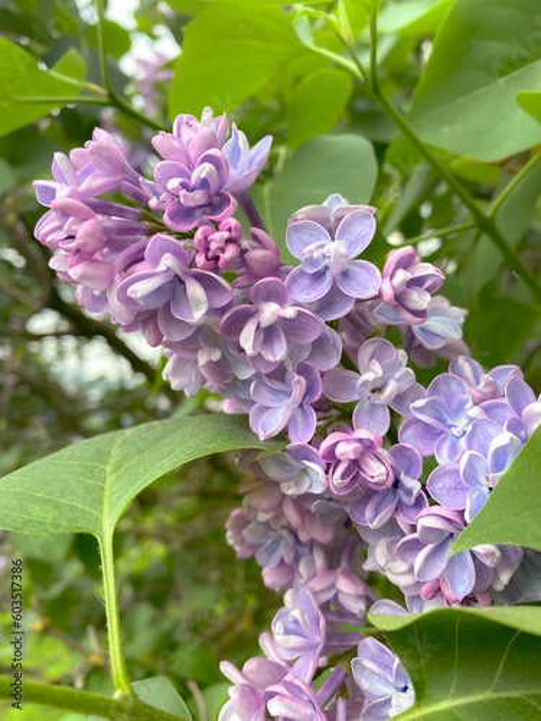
[INFO] the green leaf located at [316, 180] z-depth (cm): 27.9
[INFO] viewer distance to the purple lilac floret located at [332, 261] (cm): 21.4
[INFO] estimated depth of the point at [355, 333] (cm): 23.4
